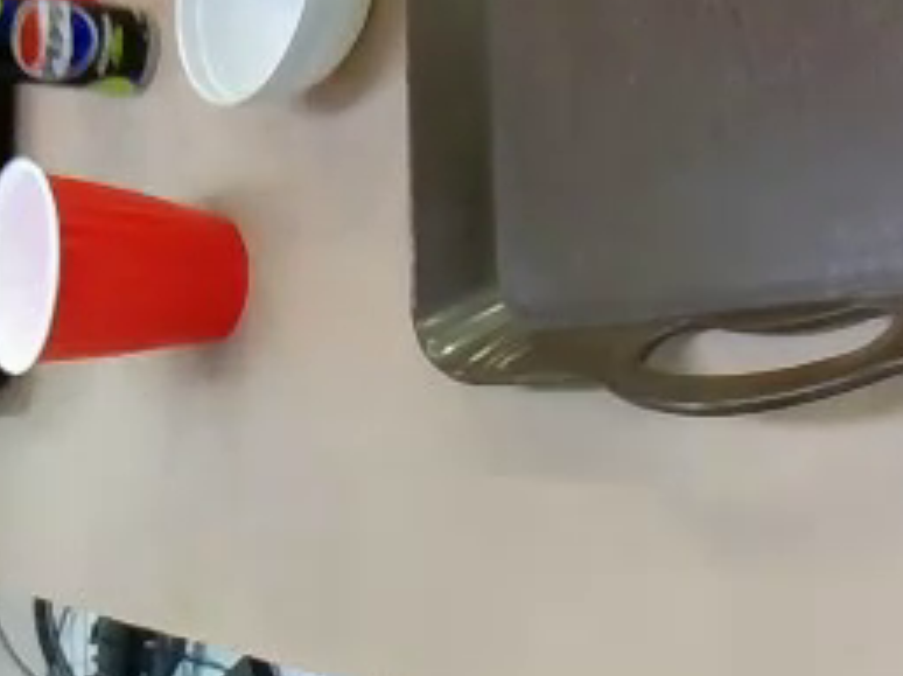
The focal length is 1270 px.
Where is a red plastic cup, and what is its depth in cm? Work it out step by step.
Location: (89, 267)
Endpoints: (113, 187), (113, 355)
Size in the image = 355 - 187 = 168 px
Actual size ≈ 7.8 cm
Depth = focal length · actual size / size in the image = 1270 · 7.8 / 168 = 59.0 cm
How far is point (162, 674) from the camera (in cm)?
97.9
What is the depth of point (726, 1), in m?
0.351
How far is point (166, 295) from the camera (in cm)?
57.9
